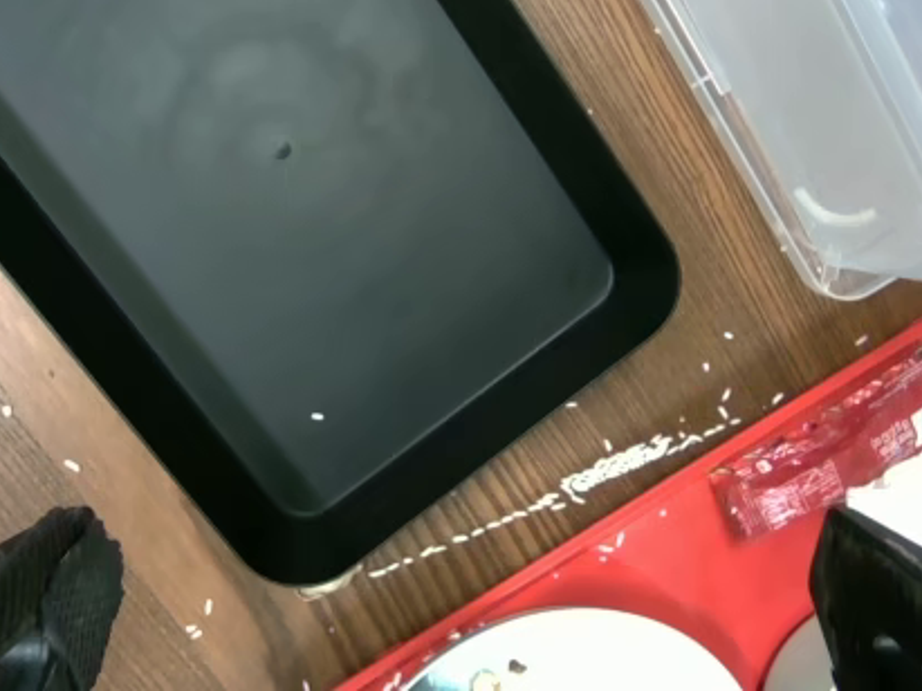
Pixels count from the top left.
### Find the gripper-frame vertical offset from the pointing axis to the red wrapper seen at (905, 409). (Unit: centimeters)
Down by 11.6 centimetres.

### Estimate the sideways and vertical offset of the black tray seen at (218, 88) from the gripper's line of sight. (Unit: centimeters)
Left by 9.4 centimetres / up by 1.9 centimetres.

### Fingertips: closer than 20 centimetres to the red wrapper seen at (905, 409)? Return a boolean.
False

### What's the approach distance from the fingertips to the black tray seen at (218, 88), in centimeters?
20.9 centimetres.

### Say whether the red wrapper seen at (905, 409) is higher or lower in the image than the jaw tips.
Higher.

